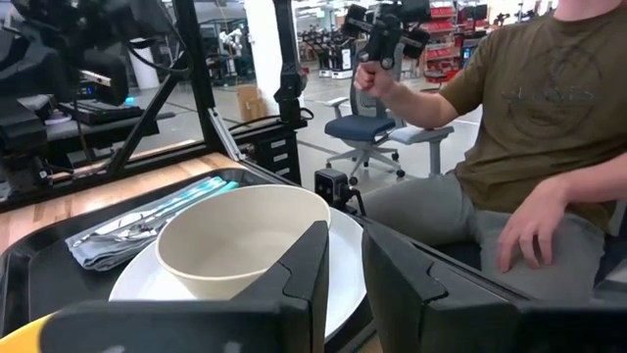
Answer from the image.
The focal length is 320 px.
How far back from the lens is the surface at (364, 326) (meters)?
0.268 m

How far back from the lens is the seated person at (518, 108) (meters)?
0.586 m

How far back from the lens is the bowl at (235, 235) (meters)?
0.392 m

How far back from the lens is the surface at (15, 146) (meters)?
0.531 m

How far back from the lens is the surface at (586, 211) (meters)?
0.543 m

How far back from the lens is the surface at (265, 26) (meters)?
3.329 m

